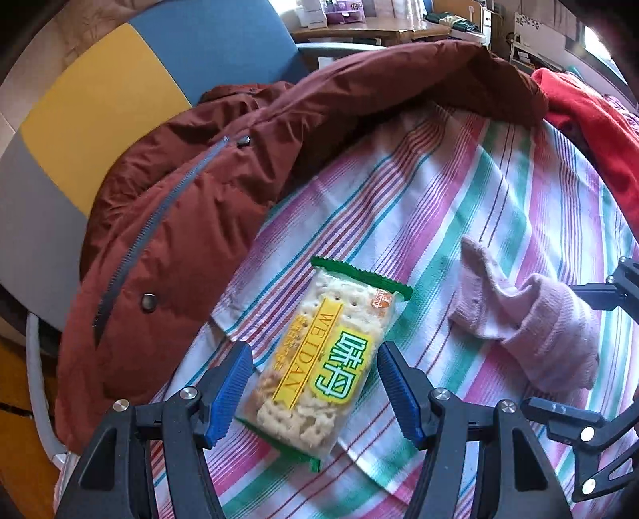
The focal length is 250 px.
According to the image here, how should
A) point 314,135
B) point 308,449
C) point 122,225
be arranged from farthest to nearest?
point 314,135 → point 122,225 → point 308,449

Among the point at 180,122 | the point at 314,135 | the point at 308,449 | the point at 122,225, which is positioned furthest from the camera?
the point at 180,122

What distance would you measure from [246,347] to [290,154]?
0.129m

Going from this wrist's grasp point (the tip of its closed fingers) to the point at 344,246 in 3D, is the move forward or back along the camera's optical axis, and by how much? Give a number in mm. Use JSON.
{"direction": "forward", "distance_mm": 31}

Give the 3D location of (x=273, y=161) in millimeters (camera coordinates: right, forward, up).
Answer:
(-27, 151, 79)

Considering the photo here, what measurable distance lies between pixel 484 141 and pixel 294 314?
10.08 inches

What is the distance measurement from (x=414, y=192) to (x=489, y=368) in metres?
0.134

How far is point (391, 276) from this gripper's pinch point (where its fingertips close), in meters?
0.062

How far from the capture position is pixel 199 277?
0.136 metres

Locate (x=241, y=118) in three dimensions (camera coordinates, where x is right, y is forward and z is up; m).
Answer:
(-0.066, 0.182, 0.146)

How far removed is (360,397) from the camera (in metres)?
0.119

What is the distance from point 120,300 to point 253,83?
0.662 metres

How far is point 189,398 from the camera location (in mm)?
71

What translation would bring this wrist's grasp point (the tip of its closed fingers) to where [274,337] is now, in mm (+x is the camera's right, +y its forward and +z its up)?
(-24, 14, -1)

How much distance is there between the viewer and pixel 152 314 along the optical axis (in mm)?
116

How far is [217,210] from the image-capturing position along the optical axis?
0.453 ft

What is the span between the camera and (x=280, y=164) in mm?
154

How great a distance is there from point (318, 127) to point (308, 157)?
26 mm

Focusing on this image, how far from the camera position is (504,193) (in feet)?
0.483

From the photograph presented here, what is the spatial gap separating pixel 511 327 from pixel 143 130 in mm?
703

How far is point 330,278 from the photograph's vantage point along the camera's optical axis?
13.7 centimetres

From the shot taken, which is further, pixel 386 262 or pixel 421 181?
pixel 421 181

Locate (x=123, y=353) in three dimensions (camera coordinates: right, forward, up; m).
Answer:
(-0.105, 0.101, -0.041)

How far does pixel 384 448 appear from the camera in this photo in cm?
10.4

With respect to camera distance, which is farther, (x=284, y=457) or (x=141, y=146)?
(x=141, y=146)

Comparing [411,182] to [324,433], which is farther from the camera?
[411,182]

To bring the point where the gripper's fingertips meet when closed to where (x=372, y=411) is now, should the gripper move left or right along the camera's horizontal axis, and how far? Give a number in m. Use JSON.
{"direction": "right", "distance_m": 0.031}
